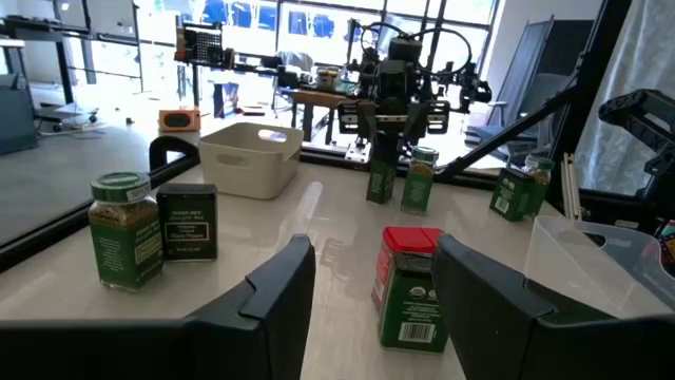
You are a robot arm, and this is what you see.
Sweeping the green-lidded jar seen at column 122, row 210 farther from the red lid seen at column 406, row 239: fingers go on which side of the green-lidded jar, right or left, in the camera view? right
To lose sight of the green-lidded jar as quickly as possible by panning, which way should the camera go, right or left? right
